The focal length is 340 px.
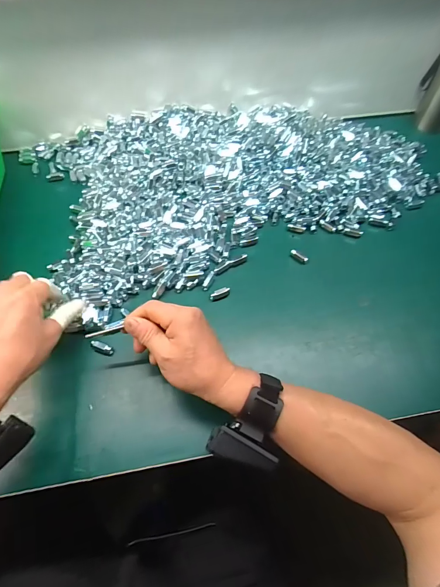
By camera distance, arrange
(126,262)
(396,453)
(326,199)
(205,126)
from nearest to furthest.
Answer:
(396,453) → (126,262) → (326,199) → (205,126)

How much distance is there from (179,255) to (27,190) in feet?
1.01

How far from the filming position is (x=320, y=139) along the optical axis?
0.59 metres

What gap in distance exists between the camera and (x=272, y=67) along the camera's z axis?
60.4cm

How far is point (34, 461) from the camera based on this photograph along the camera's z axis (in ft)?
1.23

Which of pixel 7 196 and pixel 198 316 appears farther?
pixel 7 196

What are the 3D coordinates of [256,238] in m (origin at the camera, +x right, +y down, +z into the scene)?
(0.056, -0.084, 0.520)

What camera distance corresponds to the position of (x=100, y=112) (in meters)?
0.60

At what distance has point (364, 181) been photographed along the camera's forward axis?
0.56 meters

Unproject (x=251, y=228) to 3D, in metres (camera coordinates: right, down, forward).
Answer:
(0.050, -0.102, 0.531)

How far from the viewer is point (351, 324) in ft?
1.50

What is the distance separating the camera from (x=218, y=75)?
0.59 metres

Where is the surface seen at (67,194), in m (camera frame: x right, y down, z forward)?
(-0.260, -0.169, 0.581)

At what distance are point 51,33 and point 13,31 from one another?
0.168 feet

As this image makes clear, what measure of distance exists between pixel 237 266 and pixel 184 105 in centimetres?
32.2

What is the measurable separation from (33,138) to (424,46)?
70.9cm

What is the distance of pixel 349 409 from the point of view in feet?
1.13

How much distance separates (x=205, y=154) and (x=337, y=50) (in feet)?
0.99

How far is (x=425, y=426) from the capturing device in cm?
110.3

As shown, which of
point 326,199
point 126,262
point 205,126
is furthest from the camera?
point 205,126

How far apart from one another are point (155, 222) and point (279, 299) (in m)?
0.22

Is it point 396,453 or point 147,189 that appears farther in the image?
point 147,189

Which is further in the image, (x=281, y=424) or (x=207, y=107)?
(x=207, y=107)
